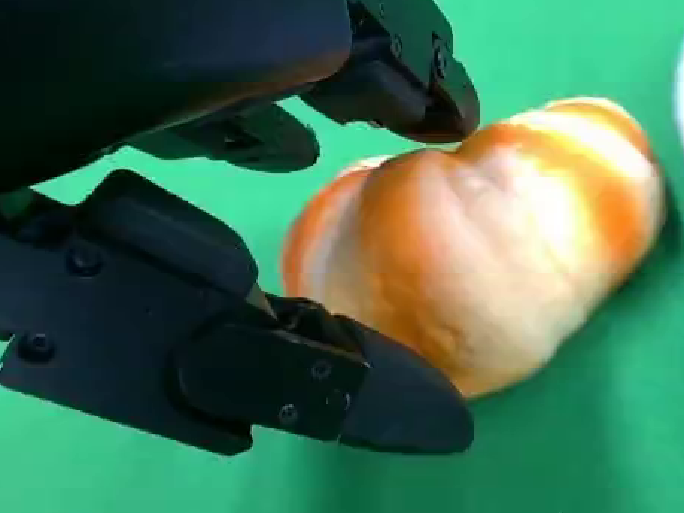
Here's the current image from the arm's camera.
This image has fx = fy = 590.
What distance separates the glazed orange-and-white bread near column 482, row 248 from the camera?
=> 12.3 cm.
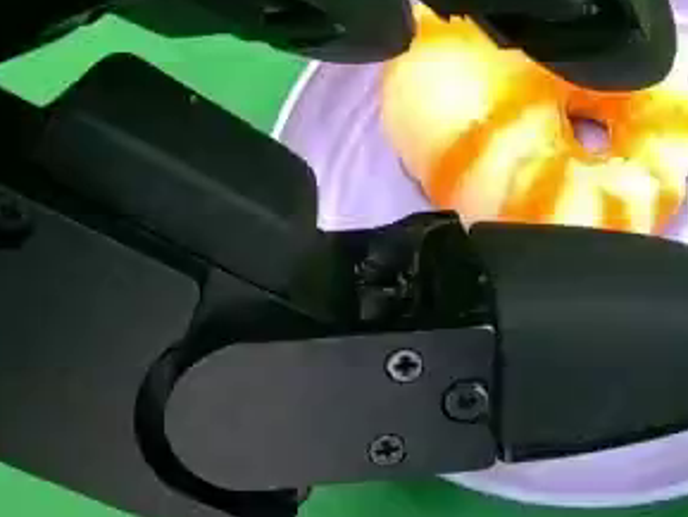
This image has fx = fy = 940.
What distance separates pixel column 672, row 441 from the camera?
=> 27.0 cm.
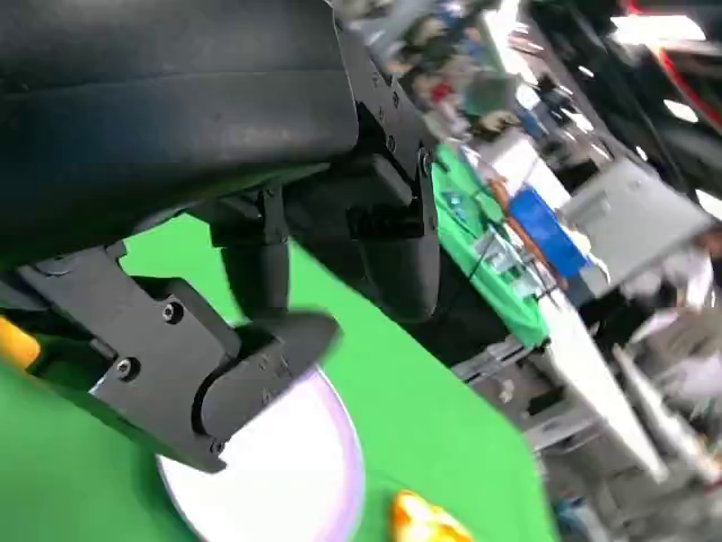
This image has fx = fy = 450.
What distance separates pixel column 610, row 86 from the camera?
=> 391.1 cm.
